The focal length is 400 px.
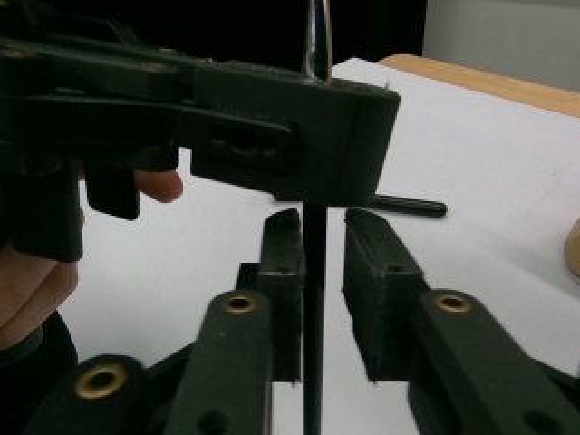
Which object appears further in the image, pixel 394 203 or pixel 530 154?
pixel 530 154

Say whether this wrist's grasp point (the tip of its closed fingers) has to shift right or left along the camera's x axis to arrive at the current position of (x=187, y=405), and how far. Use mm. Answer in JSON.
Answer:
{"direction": "left", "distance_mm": 21}

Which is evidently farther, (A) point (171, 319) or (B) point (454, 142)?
(B) point (454, 142)

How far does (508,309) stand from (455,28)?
153.0cm

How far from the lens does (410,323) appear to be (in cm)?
7.6

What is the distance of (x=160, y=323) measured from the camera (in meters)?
0.272

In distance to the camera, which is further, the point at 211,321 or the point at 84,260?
the point at 84,260

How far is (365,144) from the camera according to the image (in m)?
0.084

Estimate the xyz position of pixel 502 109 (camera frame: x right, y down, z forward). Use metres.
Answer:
(0.228, -0.116, 0.422)

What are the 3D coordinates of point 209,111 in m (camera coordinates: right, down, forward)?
(-0.017, -0.022, 0.082)

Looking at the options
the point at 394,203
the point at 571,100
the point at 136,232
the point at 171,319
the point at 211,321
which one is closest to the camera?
the point at 211,321

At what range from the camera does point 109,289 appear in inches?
12.00

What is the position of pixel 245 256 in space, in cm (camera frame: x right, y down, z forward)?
(-3.5, 3.1, 31.1)

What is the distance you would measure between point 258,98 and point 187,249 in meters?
0.260

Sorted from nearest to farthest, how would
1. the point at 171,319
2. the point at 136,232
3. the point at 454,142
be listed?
the point at 171,319 < the point at 136,232 < the point at 454,142

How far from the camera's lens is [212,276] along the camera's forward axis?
11.82 inches

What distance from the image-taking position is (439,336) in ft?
0.206

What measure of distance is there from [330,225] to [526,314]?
14.8 centimetres

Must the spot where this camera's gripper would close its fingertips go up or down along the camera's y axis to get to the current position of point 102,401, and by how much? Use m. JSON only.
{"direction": "down", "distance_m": 0.018}

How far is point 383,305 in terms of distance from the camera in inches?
2.97

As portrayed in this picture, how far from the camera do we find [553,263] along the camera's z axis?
0.262 meters

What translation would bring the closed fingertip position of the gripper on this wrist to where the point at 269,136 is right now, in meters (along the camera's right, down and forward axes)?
(-0.012, -0.024, -0.028)

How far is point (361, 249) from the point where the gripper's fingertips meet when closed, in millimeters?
27

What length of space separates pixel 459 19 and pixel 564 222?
1.441 m

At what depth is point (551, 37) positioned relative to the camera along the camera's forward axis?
1.264m

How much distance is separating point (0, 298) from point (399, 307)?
0.435ft

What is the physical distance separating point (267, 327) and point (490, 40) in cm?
165.8
